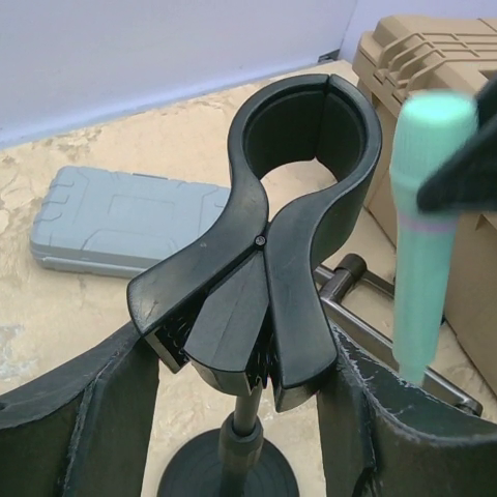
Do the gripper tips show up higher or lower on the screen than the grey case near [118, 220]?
Lower.
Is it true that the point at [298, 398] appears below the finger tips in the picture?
Yes.
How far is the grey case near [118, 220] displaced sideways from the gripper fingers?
13.7 centimeters to the left.
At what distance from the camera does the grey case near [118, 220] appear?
Around 44.5 centimeters.
